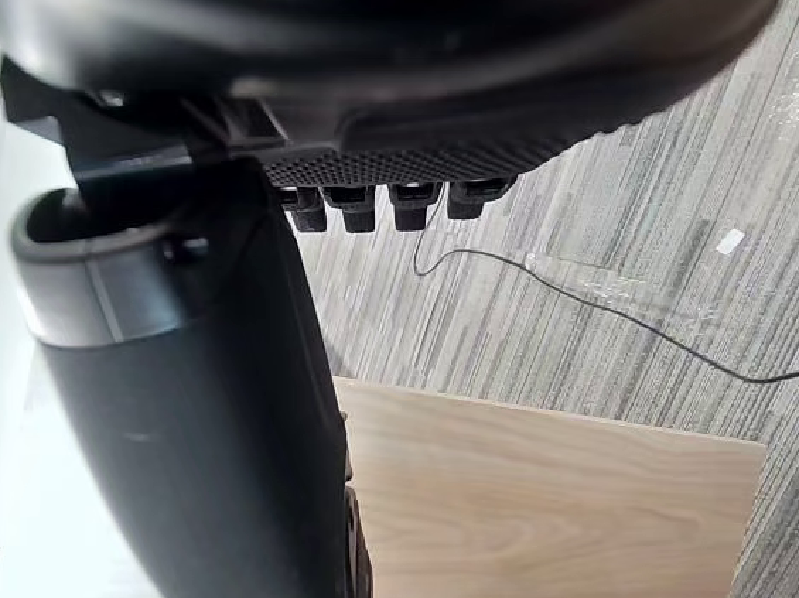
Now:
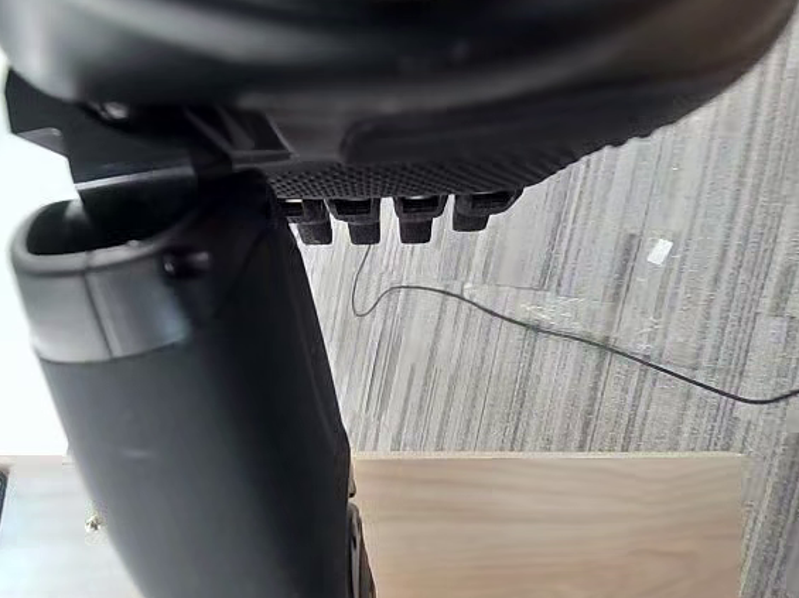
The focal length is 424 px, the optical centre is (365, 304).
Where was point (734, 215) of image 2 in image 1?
out of view
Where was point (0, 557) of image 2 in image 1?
hidden
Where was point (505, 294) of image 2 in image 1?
[566, 268]
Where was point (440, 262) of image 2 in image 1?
[506, 229]
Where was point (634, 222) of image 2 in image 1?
[710, 209]
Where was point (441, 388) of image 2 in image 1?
[490, 350]
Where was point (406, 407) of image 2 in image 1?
[454, 365]
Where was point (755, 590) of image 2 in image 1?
[754, 568]
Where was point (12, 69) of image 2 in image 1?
on the gripper
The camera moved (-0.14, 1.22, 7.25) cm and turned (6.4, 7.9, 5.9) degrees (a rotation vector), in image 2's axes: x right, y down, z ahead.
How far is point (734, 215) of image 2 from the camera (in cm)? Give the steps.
Match in image 1: out of view, so can't triangulate
Estimated depth ≈ 61.1 cm
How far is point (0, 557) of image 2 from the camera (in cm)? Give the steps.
Match in image 1: hidden, so can't triangulate
Estimated depth ≈ 16.6 cm
